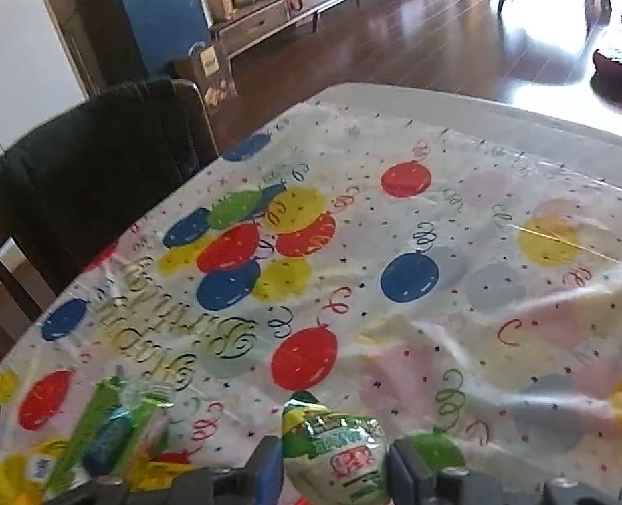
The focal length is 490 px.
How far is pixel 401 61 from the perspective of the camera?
8.402 feet

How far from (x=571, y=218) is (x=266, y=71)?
2.624 metres

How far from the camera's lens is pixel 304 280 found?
1.135 feet

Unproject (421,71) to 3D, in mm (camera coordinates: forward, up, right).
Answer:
(2430, 952, 553)

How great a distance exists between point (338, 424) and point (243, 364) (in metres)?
0.176

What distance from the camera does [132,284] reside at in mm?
382

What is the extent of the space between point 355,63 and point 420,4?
124.4 cm

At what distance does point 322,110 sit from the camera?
524mm

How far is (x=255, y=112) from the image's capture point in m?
2.343

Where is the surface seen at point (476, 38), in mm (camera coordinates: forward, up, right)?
(2716, 1332, 965)

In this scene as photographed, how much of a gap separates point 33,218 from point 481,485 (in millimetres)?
638

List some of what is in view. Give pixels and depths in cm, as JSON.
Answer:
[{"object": "green-and-white egg-shaped snack", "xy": [337, 459], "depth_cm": 12.5}]

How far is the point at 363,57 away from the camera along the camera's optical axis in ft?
8.800

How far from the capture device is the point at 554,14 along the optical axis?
2951mm

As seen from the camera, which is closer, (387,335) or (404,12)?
(387,335)

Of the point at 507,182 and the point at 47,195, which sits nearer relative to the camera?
the point at 507,182

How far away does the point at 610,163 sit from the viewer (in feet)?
1.275

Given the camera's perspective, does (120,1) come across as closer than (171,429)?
No
